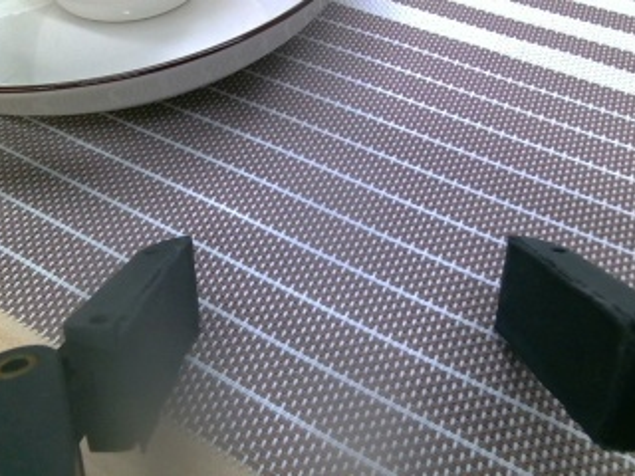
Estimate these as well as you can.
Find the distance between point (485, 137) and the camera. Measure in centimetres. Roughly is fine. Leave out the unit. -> 13
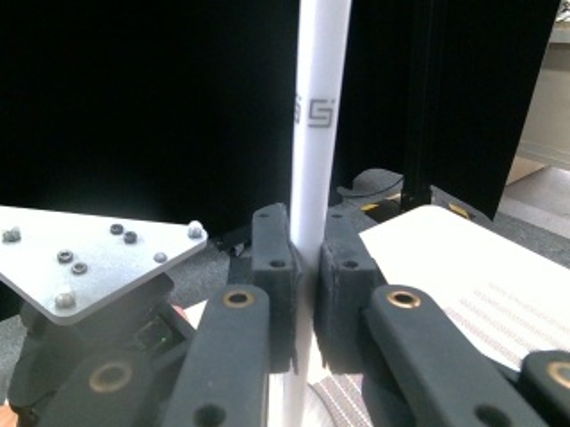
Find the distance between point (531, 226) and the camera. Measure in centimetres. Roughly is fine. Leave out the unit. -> 161
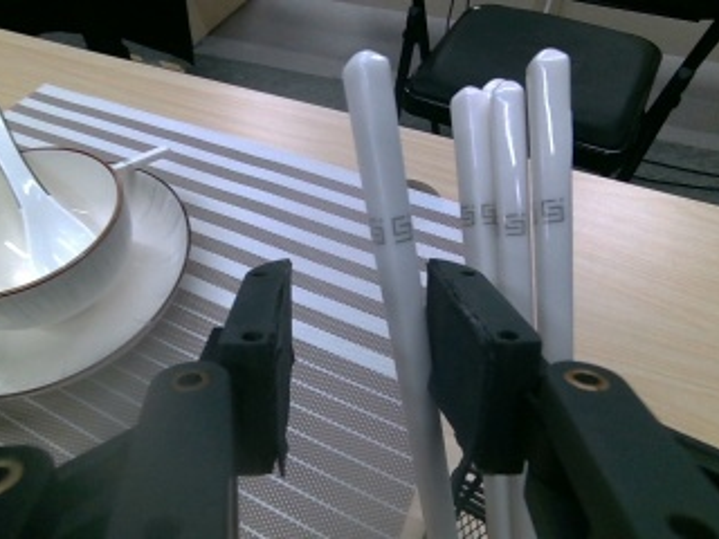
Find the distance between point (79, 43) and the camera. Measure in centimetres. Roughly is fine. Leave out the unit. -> 152
